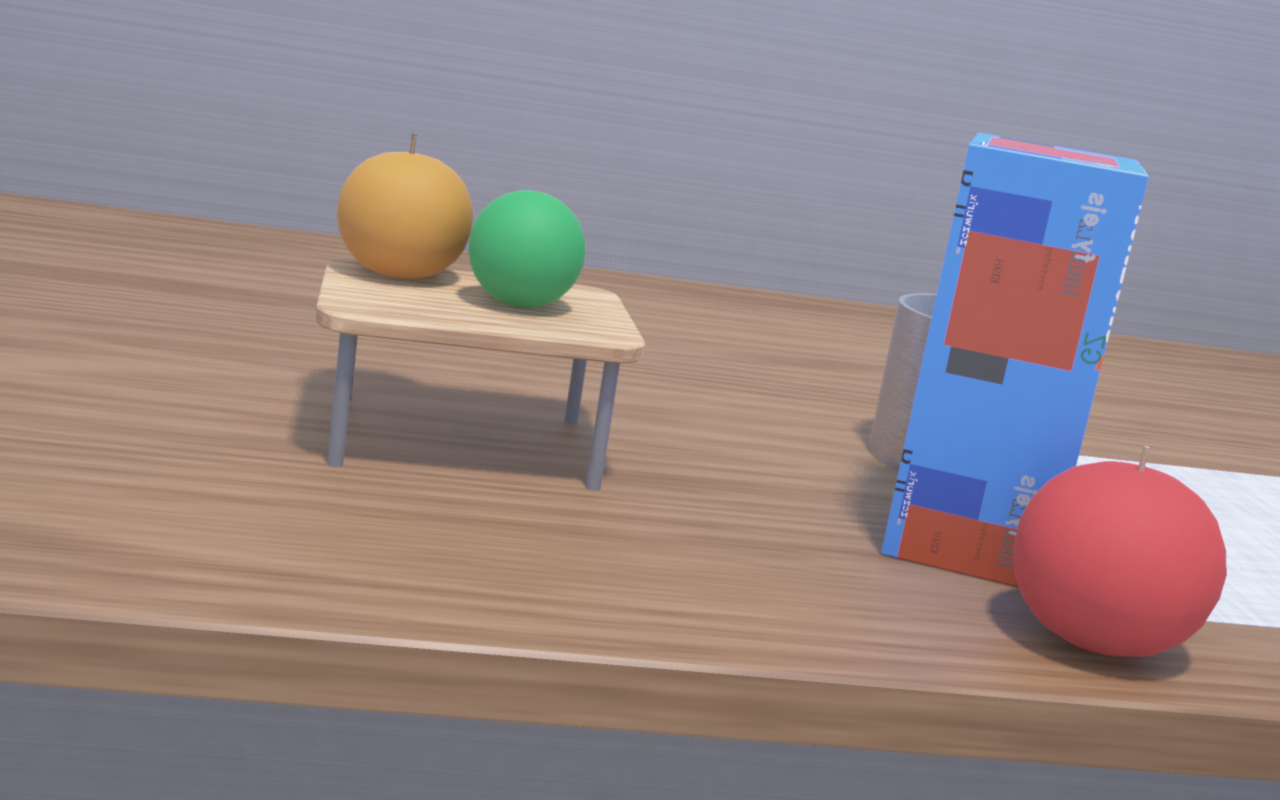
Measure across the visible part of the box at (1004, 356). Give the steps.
True span ≈ 7.3 cm
Opposite edges: (928, 338), (1097, 378)
Apparent span = √((1097 - 928)² + (378 - 338)²) = 174 px
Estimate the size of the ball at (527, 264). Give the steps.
True span ≈ 5.5 cm
Opposite edges: (527, 190), (527, 307)
Apparent span = 307 - 190 = 117 px
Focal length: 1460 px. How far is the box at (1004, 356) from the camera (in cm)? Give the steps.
Depth = focal length · true span / apparent span = 1460 · 7.3 / 174 = 61.3 cm
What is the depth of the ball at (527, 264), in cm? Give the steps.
Depth = focal length · true span / apparent span = 1460 · 5.5 / 117 = 68.6 cm
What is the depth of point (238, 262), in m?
1.034
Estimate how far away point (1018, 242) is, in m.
0.623
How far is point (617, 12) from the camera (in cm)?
115.1
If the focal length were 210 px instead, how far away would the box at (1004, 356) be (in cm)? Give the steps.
Depth = focal length · true span / apparent span = 210 · 7.3 / 174 = 8.8 cm
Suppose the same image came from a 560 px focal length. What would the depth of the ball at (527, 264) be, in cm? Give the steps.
Depth = focal length · true span / apparent span = 560 · 5.5 / 117 = 26.3 cm
